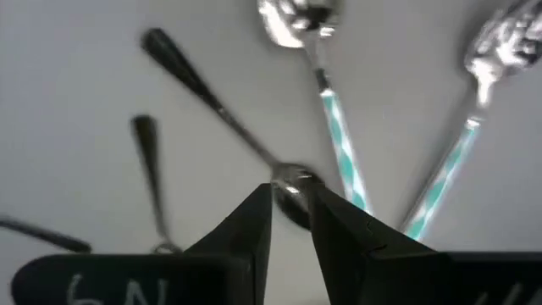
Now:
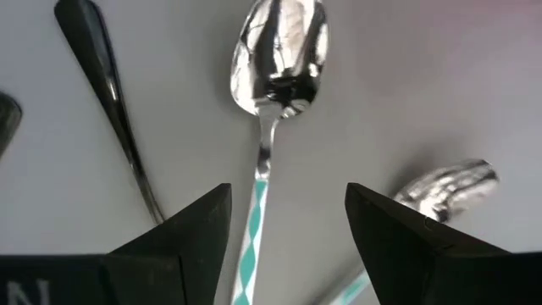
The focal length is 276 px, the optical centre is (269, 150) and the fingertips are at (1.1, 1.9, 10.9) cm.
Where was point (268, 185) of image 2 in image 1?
[336, 95]
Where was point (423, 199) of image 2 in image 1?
[498, 46]
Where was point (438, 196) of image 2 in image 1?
[509, 39]
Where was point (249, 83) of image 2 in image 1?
[282, 26]
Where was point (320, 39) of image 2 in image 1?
out of view
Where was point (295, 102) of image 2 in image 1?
[326, 21]
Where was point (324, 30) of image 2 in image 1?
out of view
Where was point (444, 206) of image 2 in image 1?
[524, 43]
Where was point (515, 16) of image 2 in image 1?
out of view
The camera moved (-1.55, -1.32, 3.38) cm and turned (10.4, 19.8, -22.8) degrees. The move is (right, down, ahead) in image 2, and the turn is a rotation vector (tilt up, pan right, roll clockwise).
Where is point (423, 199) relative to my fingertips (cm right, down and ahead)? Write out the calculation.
Match in image 1: (498, 46)
Lens distortion: small
Without the rotation = (498, 46) rotated by (-10.4, -19.8, 22.8) degrees = (375, 172)
Parallax in x = 375 - 423 = -48 px
Pixels from centre = 375 - 269 = 106 px
Depth = (focal length * move right - pixels from centre * move ahead) / parallax = (276 * (-1.55) - 106 * 3.38) / (-48) = (-427.8 - 358.28) / (-48) = -786.08 / (-48) = 16.4 cm
Right of the camera = (x - centre x) * depth / focal length = (423 - 269) * 16.4 / 276 = 9.2 cm
Down from the camera = (y - centre y) * depth / focal length = (199 - 150) * 16.4 / 276 = 2.9 cm
From the fingertips = (right, down, depth) - fingertips = (9.2, 2.9, 16.4) - (1.1, 1.9, 10.9) = (8.1, 1.0, 5.5) cm
Between the fingers? no
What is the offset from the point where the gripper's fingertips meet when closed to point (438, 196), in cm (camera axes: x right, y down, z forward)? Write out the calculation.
Match in image 1: (509, 39)
Lens distortion: small
Without the rotation = (509, 39) rotated by (-10.4, -19.8, 22.8) degrees = (383, 171)
Parallax in x = 383 - 438 = -55 px
Pixels from centre = 383 - 269 = 114 px
Depth = (focal length * move right - pixels from centre * move ahead) / parallax = (276 * (-1.55) - 114 * 3.38) / (-55) = (-427.8 - 385.32) / (-55) = -813.12 / (-55) = 14.8 cm
Right of the camera = (x - centre x) * depth / focal length = (438 - 269) * 14.8 / 276 = 9.1 cm
Down from the camera = (y - centre y) * depth / focal length = (196 - 150) * 14.8 / 276 = 2.5 cm
From the fingertips = (right, down, depth) - fingertips = (9.1, 2.5, 14.8) - (1.1, 1.9, 10.9) = (8.0, 0.6, 3.9) cm
Between the fingers? no
